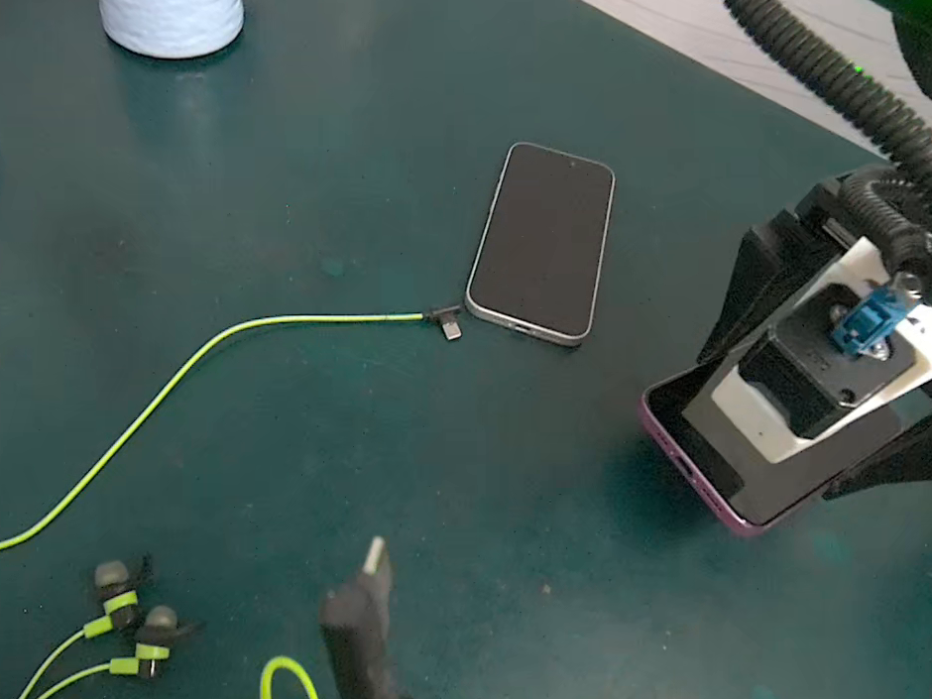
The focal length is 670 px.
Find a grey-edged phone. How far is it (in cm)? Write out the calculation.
Location: (543, 242)
Opposite edges: (485, 226), (601, 261)
Size in the image = sqrt((601 - 485)^2 + (261 - 226)^2) = 121 px
True size: about 7.3 cm
Distance from the camera = focal length * true size / size in the image = 670 * 7.3 / 121 = 40.4 cm
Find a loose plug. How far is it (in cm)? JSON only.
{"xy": [446, 323], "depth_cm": 36.3}
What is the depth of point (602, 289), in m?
0.39
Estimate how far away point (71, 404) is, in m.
0.32
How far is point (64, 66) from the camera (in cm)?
45.9
